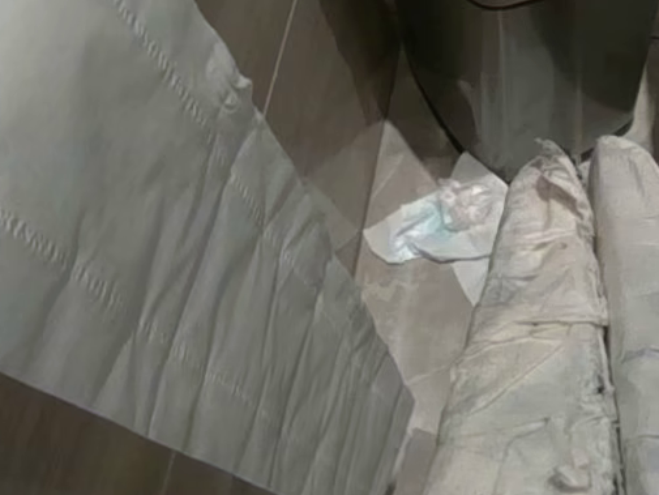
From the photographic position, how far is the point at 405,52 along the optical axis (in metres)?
0.825

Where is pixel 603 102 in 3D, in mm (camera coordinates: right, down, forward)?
(248, -132, 737)

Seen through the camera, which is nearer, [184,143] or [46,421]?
[184,143]

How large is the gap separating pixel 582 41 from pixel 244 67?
0.867ft

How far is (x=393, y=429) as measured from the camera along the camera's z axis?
1.801ft

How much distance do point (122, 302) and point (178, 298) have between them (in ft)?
0.100

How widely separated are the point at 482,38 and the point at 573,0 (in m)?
0.071

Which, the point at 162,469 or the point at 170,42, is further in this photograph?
the point at 162,469

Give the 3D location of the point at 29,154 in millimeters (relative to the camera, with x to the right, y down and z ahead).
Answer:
(-56, -18, 173)

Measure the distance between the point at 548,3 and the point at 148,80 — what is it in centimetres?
42.5

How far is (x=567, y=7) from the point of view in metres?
0.576

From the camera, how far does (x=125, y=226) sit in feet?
0.684

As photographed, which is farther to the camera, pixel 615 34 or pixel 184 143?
pixel 615 34

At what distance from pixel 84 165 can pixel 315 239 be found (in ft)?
0.536

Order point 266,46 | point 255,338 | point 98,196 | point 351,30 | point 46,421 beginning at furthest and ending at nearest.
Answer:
point 351,30 → point 266,46 → point 46,421 → point 255,338 → point 98,196

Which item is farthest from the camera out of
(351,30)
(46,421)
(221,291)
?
(351,30)

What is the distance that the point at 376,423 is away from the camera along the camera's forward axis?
1.638 feet

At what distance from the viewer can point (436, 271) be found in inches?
31.59

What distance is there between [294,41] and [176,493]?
30.7 centimetres

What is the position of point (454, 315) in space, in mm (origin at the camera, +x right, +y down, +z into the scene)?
(116, 64, 778)

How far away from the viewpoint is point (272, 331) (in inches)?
12.48

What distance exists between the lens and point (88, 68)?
0.186m

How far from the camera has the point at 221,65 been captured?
0.791 feet
